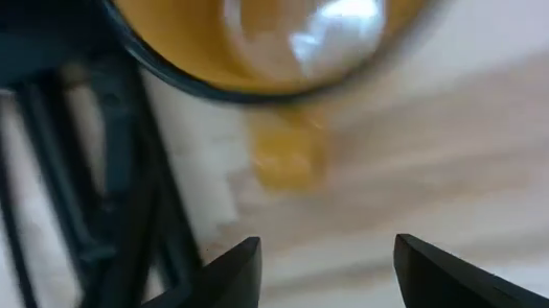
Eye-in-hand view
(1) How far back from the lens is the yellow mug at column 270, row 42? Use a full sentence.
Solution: Judging by eye, the yellow mug at column 270, row 42 is 18.4 cm from the camera.
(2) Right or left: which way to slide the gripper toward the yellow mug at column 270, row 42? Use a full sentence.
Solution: To reach the yellow mug at column 270, row 42, the hand has to go left.
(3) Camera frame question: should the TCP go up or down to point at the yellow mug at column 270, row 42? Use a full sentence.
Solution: In the camera picture, the vertical way to aim at the yellow mug at column 270, row 42 is up.
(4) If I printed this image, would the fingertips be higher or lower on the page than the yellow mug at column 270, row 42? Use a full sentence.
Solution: The fingertips are lower in the image.
